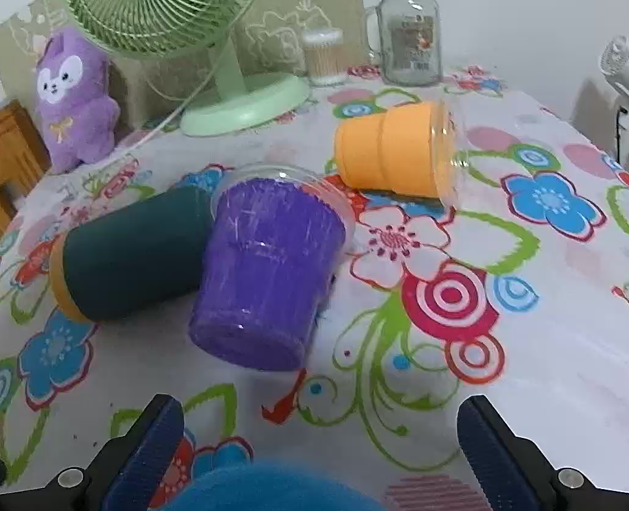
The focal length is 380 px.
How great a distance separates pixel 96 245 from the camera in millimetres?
198

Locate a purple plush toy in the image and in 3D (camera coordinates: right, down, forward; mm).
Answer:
[76,100], at (-325, -223, 410)

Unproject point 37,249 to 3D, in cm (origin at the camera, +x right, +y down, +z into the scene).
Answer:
(-29.9, -1.6, 32.6)

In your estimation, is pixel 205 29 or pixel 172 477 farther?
pixel 205 29

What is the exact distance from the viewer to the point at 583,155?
281 mm

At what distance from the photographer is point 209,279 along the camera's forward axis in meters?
0.16

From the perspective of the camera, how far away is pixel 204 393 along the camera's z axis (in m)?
0.17

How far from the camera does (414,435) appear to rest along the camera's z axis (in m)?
0.14

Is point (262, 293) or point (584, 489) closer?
point (584, 489)

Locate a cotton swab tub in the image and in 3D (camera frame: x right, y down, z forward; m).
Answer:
(323,55), at (0.011, -0.270, 0.453)

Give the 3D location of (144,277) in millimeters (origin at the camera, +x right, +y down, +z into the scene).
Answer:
(-98, 11, 200)

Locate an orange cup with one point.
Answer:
[396,152]

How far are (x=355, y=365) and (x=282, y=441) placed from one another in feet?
0.16

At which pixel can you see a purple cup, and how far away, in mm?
(268, 277), 152 mm

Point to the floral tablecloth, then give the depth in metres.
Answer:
(567, 368), 0.146 metres

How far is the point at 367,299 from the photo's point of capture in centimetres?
20.0

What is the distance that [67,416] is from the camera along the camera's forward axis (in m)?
0.17

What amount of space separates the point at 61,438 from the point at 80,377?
42 millimetres

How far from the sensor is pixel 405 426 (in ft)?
0.48

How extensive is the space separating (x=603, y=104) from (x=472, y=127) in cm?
58.7

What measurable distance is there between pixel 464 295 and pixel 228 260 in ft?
0.41

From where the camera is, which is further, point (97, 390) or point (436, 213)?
point (436, 213)
